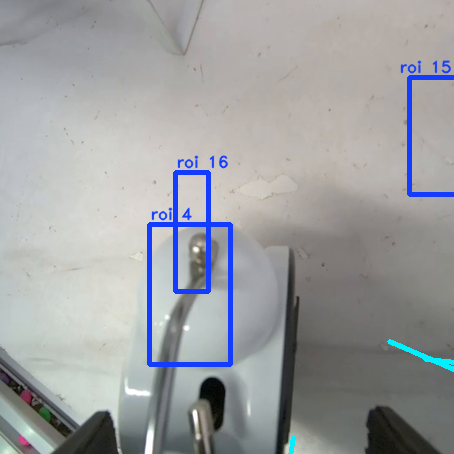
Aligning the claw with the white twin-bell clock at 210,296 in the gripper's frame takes 0.7 centimeters left and 5.1 centimeters up.
